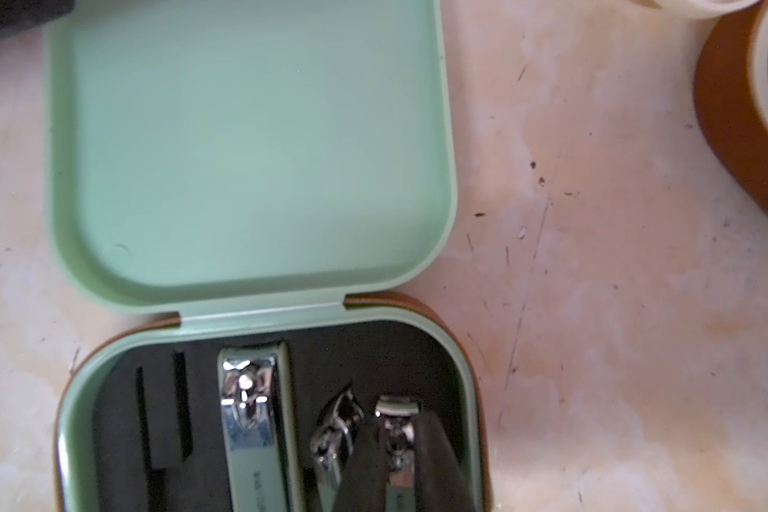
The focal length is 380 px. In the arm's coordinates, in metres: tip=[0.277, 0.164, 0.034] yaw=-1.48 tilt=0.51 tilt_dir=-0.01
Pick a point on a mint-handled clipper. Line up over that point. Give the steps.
Mint-handled clipper: pixel (399, 410)
Where the gripper would land: (394, 441)
Gap right in the picture ≈ 0.001 m
Gap up in the picture ≈ 0.005 m
Picture right, in the arm's axes = (cos(yaw), sin(yaw)) = (cos(-1.48), sin(-1.48)) = (0.091, -0.996)
Picture up, in the arm's axes = (-sin(yaw), cos(yaw)) = (0.996, 0.091)
Move = gap right × picture right + gap up × picture up = 0.001 × (0.091, -0.996) + 0.005 × (0.996, 0.091) = (0.005, -0.001) m
Goal = tip + move = (0.277, 0.164) + (0.005, -0.001) = (0.282, 0.163) m
Distance to move = √(0.005² + (-0.001)²) = 0.005 m
Lined up before moving (within 0.02 m)? 0.005 < 0.02, so yes
